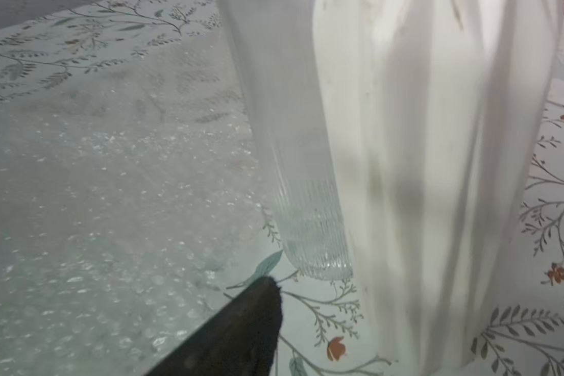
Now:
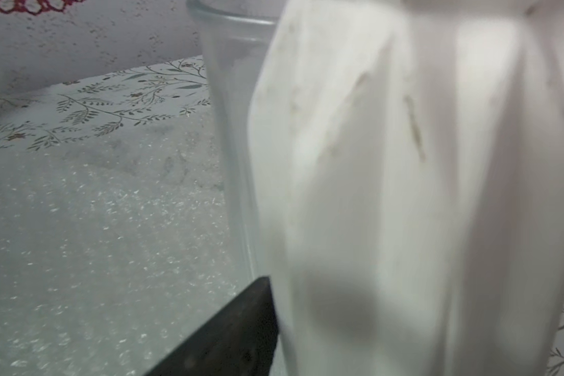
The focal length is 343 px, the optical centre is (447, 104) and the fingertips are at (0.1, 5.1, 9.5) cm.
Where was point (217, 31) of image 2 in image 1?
out of view
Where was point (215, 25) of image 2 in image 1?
out of view
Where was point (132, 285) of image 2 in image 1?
[153, 209]
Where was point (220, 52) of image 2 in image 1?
out of view
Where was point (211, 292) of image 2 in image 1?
[229, 204]
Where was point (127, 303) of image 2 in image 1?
[154, 223]
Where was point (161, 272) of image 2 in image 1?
[175, 195]
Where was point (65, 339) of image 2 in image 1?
[108, 256]
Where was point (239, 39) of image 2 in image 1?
out of view
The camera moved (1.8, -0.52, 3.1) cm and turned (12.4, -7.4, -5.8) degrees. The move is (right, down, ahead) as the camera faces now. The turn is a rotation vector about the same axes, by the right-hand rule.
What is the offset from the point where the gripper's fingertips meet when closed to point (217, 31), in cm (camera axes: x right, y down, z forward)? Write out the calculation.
Match in image 1: out of view, so can't triangulate
Depth ≈ 10.7 cm
Right of the camera ≈ -7.2 cm
Down from the camera ≈ -2.1 cm
From the fingertips = (right, down, depth) − fingertips = (-7.2, -2.1, 10.7) − (0.1, 5.1, 9.5) = (-7.3, -7.2, 1.2) cm
Would closing now pinch that exact spot? no
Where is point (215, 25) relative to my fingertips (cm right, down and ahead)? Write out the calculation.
Match in image 1: out of view, so can't triangulate
Depth ≈ 10.6 cm
Right of the camera = (x − centre x) × depth ÷ focal length = (215 − 447) × 10.6 ÷ 343 = -7.2 cm
Down from the camera = (y − centre y) × depth ÷ focal length = (25 − 104) × 10.6 ÷ 343 = -2.4 cm
From the fingertips = (right, down, depth) − fingertips = (-7.2, -2.4, 10.6) − (0.1, 5.1, 9.5) = (-7.3, -7.5, 1.1) cm
Would closing now pinch that exact spot? no
